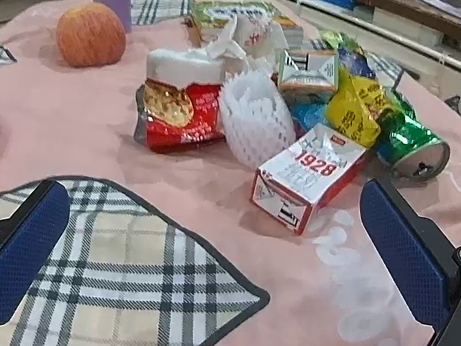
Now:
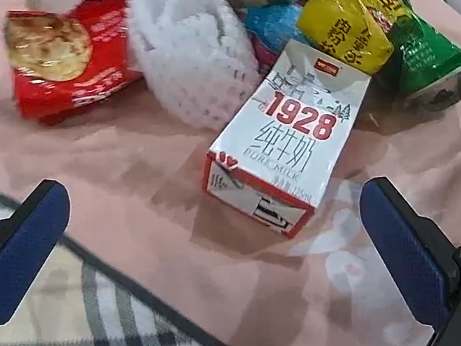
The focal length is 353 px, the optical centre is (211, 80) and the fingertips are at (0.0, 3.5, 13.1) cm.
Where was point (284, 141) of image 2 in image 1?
[301, 173]
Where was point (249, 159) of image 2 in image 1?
[279, 176]
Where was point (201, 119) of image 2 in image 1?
[257, 162]
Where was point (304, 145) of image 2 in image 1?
[313, 176]
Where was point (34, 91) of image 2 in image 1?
[157, 127]
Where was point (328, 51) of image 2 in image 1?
[341, 132]
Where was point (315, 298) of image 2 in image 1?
[307, 264]
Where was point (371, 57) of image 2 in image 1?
[366, 135]
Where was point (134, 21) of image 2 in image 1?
[224, 99]
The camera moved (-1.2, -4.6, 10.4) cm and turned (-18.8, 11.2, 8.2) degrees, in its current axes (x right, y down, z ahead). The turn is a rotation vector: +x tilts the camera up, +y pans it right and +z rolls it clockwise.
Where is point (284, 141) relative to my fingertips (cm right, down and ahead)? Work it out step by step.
In image 1: (301, 173)
Lens distortion: small
Without the rotation = (301, 173) rotated by (18.8, -11.2, -8.2) degrees = (232, 46)
Shift in y = 46 - 141 = -95 px
Pixels from centre = 46 - 80 = -34 px
Depth = (focal length · move down - pixels from centre · move ahead) / shift = (353 · (-4.6) - (-34) · 10.4) / (-95) = (-1623.8 - (-353.6)) / (-95) = -1270.2 / (-95) = 13.4 cm
Right of the camera = (x - centre x) · depth / focal length = (284 - 211) · 13.4 / 353 = 2.8 cm
Down from the camera = (y - centre y) · depth / focal length = (141 - 80) · 13.4 / 353 = 2.3 cm
Offset = (right, down, depth) - fingertips = (2.8, 2.3, 13.4) - (0.0, 3.5, 13.1) = (2.8, -1.2, 0.3) cm
Between the fingers? maybe
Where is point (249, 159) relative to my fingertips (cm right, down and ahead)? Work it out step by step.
In image 1: (279, 176)
Lens distortion: small
Without the rotation = (279, 176) rotated by (18.8, -11.2, -8.2) degrees = (212, 52)
Shift in y = 52 - 159 = -107 px
Pixels from centre = 52 - 80 = -28 px
Depth = (focal length · move down - pixels from centre · move ahead) / shift = (353 · (-4.6) - (-28) · 10.4) / (-107) = (-1623.8 - (-291.2)) / (-107) = -1332.6 / (-107) = 12.5 cm
Right of the camera = (x - centre x) · depth / focal length = (249 - 211) · 12.5 / 353 = 1.3 cm
Down from the camera = (y - centre y) · depth / focal length = (159 - 80) · 12.5 / 353 = 2.8 cm
Offset = (right, down, depth) - fingertips = (1.3, 2.8, 12.5) - (0.0, 3.5, 13.1) = (1.3, -0.7, -0.6) cm
Between the fingers? yes
